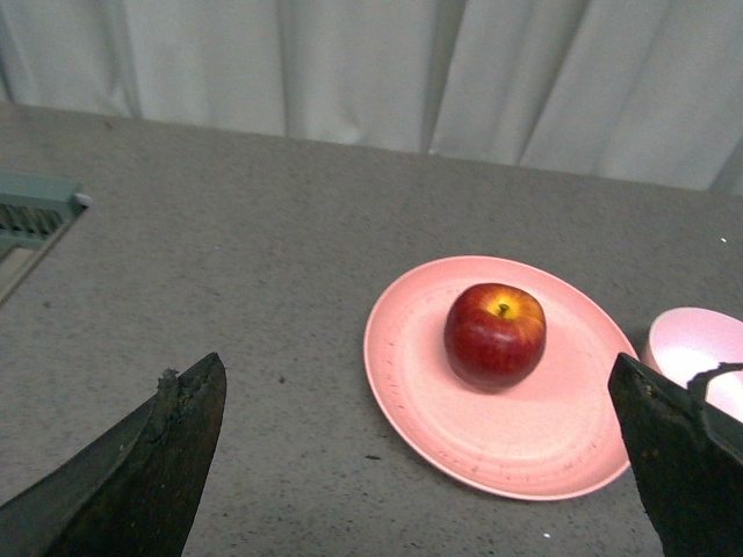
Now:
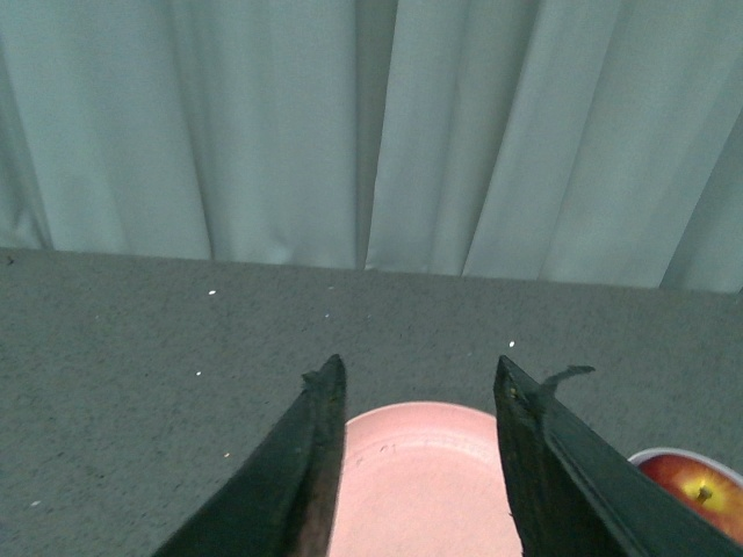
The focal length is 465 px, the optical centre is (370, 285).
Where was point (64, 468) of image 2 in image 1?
[186, 286]
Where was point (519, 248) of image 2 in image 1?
[577, 141]
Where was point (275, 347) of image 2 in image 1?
[351, 211]
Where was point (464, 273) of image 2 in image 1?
[521, 163]
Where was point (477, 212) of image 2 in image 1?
[542, 102]
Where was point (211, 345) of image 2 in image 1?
[295, 205]
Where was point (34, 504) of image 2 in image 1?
[168, 308]
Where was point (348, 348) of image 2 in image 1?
[415, 217]
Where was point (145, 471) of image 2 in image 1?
[252, 293]
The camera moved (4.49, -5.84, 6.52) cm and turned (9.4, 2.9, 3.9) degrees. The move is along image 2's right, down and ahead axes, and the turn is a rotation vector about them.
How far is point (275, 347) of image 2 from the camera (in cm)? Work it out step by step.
In image 1: (351, 211)
Lens distortion: small
Corrected for the turn = (351, 211) rotated by (-9.4, -2.9, -3.9) degrees = (325, 290)
Shift in y = 290 - 347 = -57 px
Pixels from centre = 290 - 285 = 5 px
Depth = (focal length * move down - pixels from centre * move ahead) / shift = (465 * (-5.84) - 5 * 6.52) / (-57) = (-2715.6 - 32.6) / (-57) = -2748.2 / (-57) = 48.2 cm
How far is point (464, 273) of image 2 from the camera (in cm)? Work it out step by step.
In image 1: (521, 163)
Lens distortion: small
Corrected for the turn = (521, 163) rotated by (-9.4, -2.9, -3.9) degrees = (486, 234)
Shift in y = 234 - 273 = -39 px
Pixels from centre = 234 - 285 = -51 px
Depth = (focal length * move down - pixels from centre * move ahead) / shift = (465 * (-5.84) - (-51) * 6.52) / (-39) = (-2715.6 - (-332.52)) / (-39) = -2383.08 / (-39) = 61.1 cm
